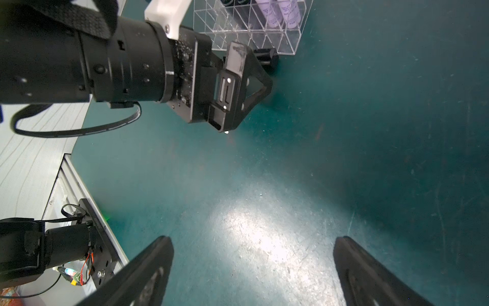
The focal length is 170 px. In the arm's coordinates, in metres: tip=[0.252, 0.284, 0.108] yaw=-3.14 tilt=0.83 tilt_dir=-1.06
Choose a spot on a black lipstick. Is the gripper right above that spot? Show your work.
Black lipstick: pixel (267, 57)
Spot straight below the gripper: (294, 222)
Offset right in the picture ≈ -0.018 m
Offset up in the picture ≈ 0.176 m
Picture right, in the arm's axes = (cos(yaw), sin(yaw)) = (cos(-3.14), sin(-3.14)) = (-1.000, -0.002)
Picture up, in the arm's axes = (-sin(yaw), cos(yaw)) = (0.002, -1.000)
Move = offset right × picture right + offset up × picture up = -0.018 × (-1.000, -0.002) + 0.176 × (0.002, -1.000) = (0.018, -0.176) m
Target = tip + move = (0.252, 0.284) + (0.018, -0.176) = (0.270, 0.108) m
Length of the move = √(0.018² + (-0.176)²) = 0.177 m
Lined up (within 0.02 m)? 0.177 ≥ 0.02, so no
